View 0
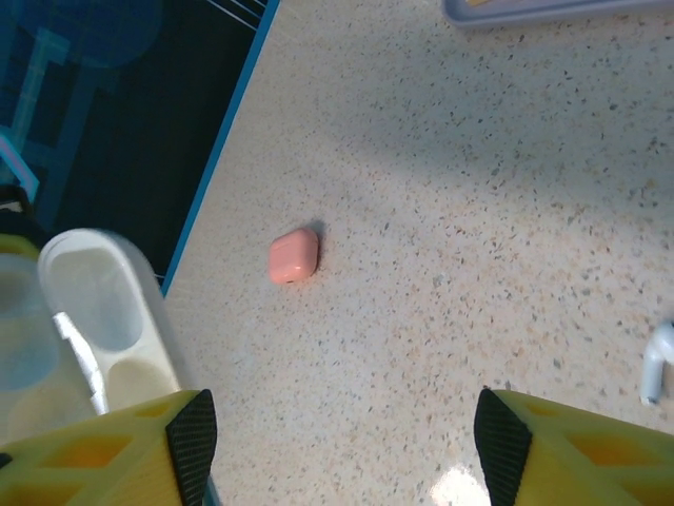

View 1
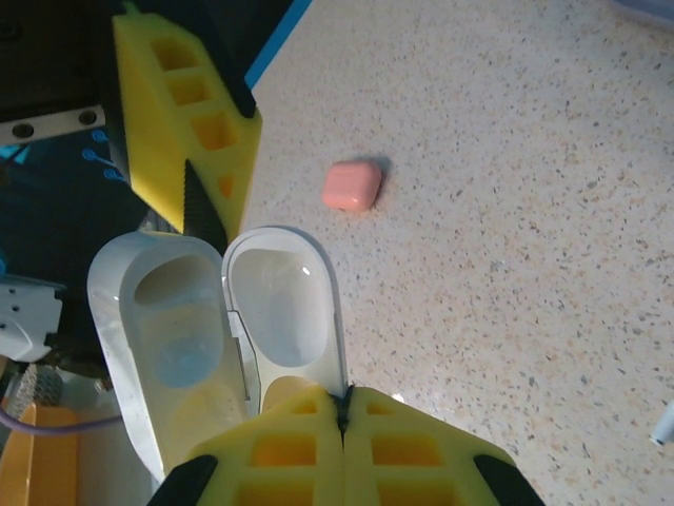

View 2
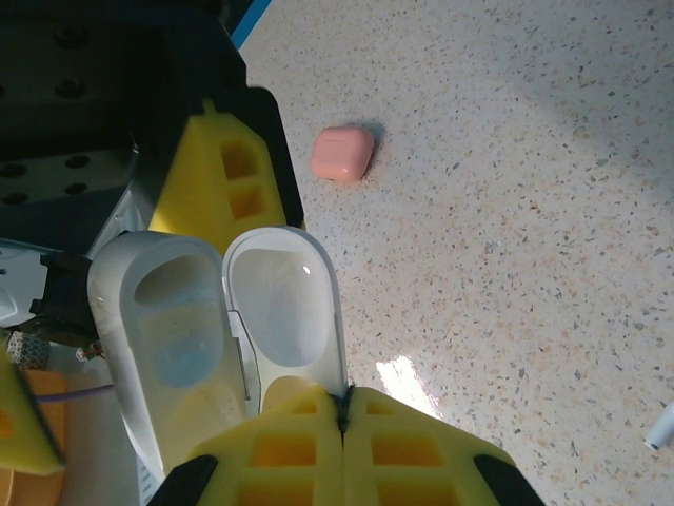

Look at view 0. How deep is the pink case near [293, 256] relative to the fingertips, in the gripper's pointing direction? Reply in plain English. The pink case near [293, 256] is 9.4 inches ahead.
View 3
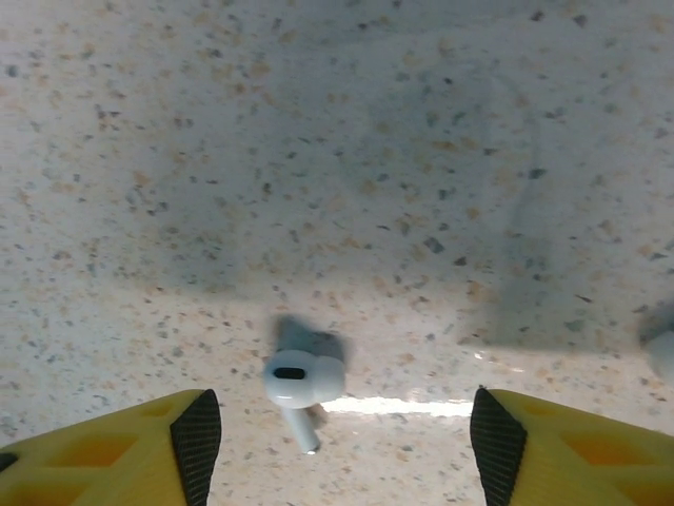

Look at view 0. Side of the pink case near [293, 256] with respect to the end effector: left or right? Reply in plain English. That's left.
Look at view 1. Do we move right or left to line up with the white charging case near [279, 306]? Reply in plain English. Pretty sure it's left.
